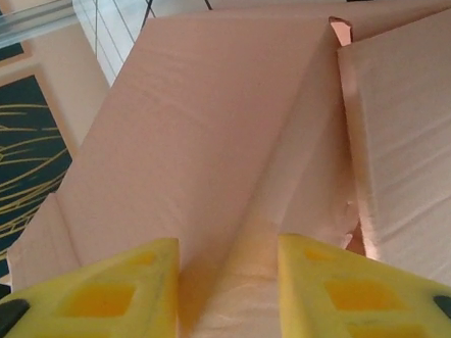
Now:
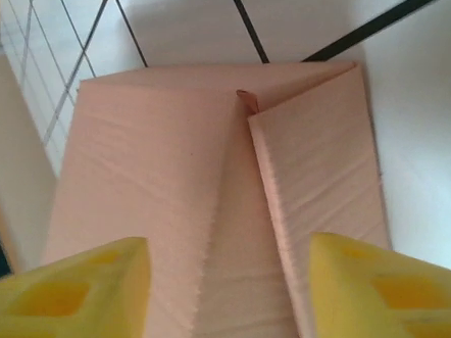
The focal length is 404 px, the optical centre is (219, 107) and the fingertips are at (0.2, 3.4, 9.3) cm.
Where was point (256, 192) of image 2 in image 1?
[336, 130]
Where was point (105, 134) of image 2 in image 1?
[159, 66]
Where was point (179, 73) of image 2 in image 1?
[246, 9]
